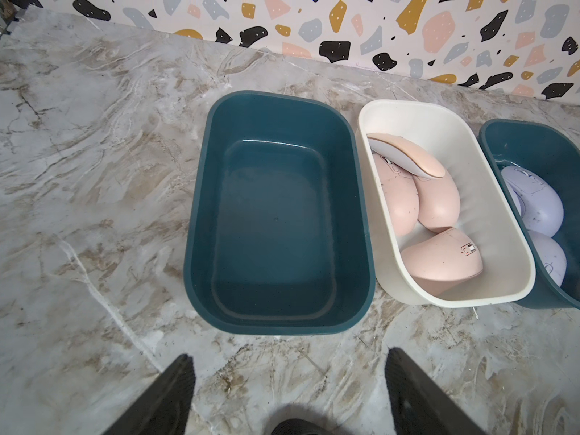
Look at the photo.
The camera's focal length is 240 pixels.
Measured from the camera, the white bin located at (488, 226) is 0.294 meters away.
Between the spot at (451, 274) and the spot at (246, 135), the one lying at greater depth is the spot at (246, 135).
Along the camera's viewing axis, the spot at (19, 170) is 0.259 meters out.
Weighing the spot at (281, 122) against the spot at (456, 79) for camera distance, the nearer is the spot at (281, 122).
